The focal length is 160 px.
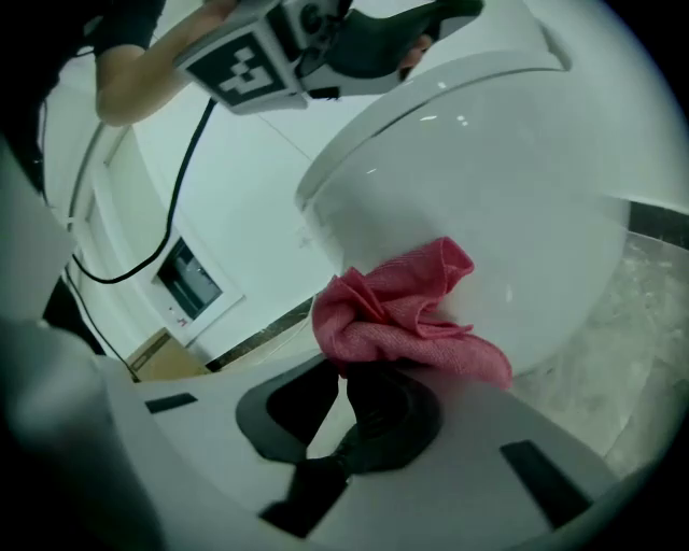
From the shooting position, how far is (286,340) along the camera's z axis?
0.94 metres

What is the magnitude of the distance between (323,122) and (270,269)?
2.804ft

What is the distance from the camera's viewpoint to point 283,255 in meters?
0.85

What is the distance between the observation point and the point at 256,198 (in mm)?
750

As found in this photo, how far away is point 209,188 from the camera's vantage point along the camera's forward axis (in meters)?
0.69

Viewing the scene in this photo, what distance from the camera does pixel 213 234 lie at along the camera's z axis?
76.6 centimetres

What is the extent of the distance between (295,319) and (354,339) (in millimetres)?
970

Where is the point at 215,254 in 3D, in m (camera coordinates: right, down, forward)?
(-0.766, -0.098, 0.798)

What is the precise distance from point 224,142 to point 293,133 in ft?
1.34

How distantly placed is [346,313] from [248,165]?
99.1 centimetres

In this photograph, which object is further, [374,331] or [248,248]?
[248,248]

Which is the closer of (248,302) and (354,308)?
(354,308)

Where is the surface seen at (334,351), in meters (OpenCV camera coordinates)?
(-0.007, 0.046, 0.087)

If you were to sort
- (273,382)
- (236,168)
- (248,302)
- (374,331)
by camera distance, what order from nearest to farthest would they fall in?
(273,382) < (374,331) < (236,168) < (248,302)

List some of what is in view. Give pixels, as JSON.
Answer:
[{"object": "bunched red cloth", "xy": [398, 313]}]

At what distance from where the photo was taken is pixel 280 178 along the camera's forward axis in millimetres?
737

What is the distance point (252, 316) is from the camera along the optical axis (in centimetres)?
92.9

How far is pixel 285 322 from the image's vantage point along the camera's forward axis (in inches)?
37.91
